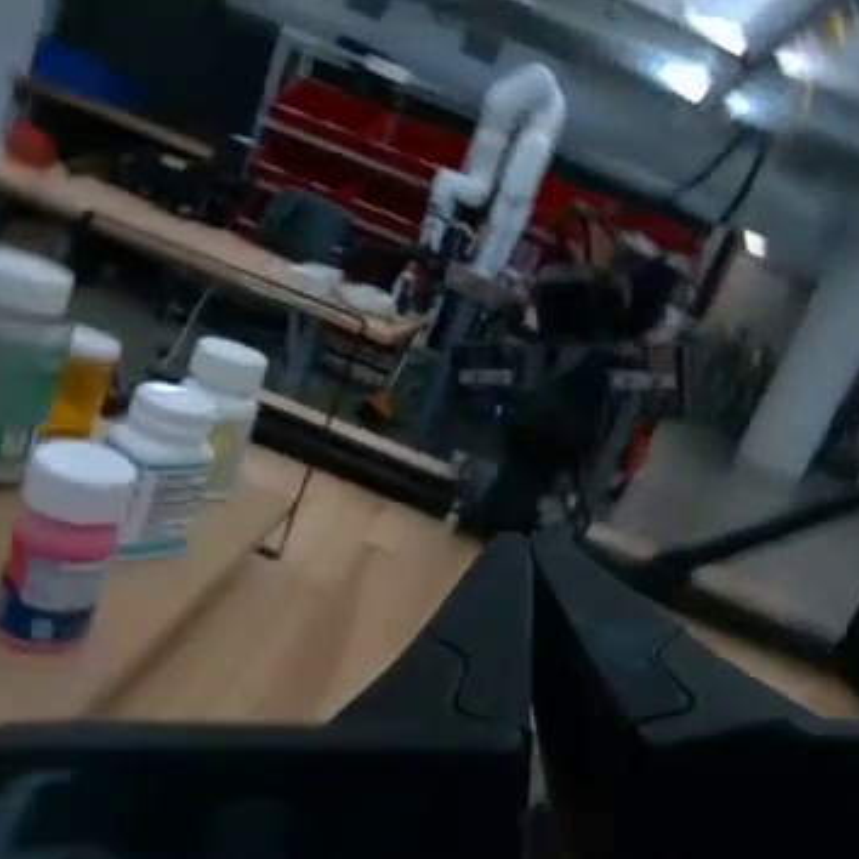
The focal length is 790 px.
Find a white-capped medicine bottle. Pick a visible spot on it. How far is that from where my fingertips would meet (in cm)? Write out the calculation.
Where the fingertips would meet: pixel (536, 579), depth ≈ 11.0 cm
White-capped medicine bottle: pixel (158, 435), depth ≈ 38.5 cm
Forward = object depth − fingertip depth = 38.5 − 11.0 = 27.5 cm
Right of the fingertips ≈ -16.0 cm
Down from the fingertips ≈ -2.2 cm
Distance = √(forward² + right² + down²) = √(27.5² + (-16.0)² + (-2.2)²) = 31.9 cm
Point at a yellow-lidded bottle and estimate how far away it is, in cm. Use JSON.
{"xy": [95, 345], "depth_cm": 48.2}
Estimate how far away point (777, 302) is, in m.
4.569
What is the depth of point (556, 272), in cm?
60.5
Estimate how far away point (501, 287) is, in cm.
254.5
